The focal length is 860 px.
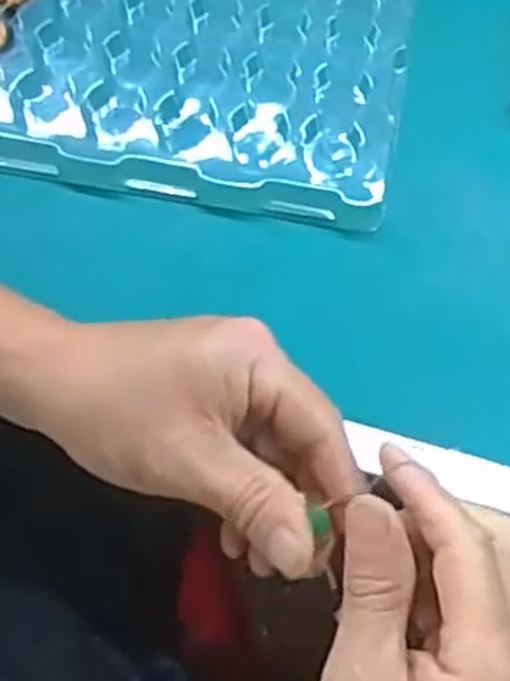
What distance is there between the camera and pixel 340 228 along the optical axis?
1.373 feet

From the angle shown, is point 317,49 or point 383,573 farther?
point 317,49

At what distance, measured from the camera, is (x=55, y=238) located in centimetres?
44.2

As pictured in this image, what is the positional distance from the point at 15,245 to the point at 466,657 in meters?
0.286

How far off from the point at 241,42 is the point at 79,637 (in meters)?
0.327

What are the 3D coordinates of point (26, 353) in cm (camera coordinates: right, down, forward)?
(-8.5, 0.3, 33.5)

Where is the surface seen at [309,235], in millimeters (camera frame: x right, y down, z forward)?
(27, -53, 422)

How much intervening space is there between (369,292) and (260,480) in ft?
0.423

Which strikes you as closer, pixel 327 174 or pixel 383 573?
pixel 383 573

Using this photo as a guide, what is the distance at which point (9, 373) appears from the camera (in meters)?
0.336

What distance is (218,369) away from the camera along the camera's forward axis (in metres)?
0.325

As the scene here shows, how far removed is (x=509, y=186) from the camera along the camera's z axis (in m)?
0.423

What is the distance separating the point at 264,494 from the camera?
327 millimetres

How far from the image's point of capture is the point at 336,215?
417mm

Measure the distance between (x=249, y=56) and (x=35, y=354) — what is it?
192 millimetres

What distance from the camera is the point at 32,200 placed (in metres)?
0.436

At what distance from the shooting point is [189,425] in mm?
324

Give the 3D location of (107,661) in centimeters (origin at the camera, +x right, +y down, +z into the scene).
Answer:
(-7.5, 16.0, 49.8)

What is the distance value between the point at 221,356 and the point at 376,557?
0.287 feet
